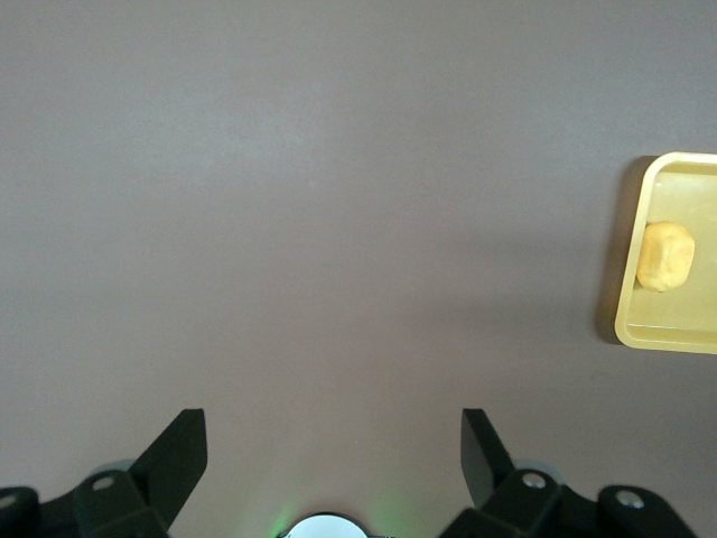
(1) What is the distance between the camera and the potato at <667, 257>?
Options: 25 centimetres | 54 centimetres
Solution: 54 centimetres
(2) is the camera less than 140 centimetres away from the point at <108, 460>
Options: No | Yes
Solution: Yes
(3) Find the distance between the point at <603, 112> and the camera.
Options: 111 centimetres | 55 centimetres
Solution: 55 centimetres
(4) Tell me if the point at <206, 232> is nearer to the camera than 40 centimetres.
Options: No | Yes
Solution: No
